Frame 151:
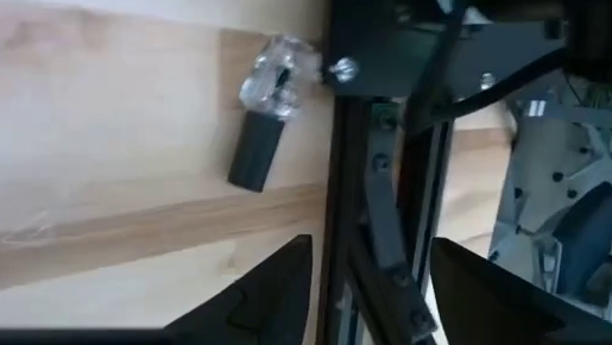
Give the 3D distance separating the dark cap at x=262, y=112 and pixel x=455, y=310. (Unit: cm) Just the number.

10

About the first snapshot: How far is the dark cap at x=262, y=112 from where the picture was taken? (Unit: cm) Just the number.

15

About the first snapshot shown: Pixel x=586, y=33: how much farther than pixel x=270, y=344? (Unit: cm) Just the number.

5

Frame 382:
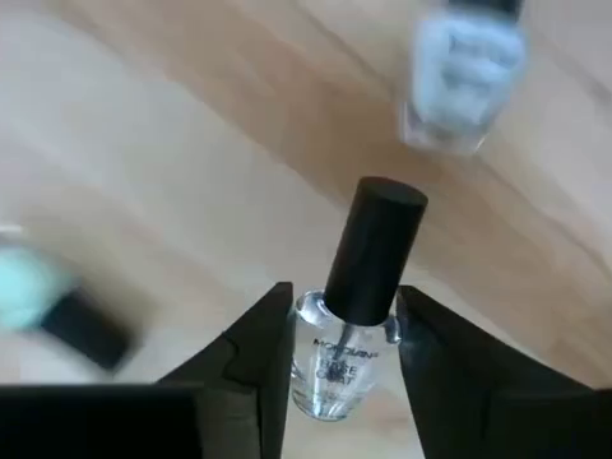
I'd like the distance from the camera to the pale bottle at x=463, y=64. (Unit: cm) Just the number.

10

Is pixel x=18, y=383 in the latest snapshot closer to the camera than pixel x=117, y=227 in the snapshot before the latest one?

Nope.

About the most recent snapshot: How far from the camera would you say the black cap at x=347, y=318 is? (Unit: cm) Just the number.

9

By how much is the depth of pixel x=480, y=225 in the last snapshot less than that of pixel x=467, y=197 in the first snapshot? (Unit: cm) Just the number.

13

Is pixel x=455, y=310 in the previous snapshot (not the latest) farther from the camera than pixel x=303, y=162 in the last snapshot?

Nope.

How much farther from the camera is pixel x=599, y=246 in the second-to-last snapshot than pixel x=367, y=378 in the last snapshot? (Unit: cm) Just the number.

123

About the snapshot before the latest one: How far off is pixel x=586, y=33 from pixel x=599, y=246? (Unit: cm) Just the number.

160

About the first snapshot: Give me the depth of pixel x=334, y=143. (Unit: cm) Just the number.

18

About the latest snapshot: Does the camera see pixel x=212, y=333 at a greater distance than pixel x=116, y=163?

Yep.

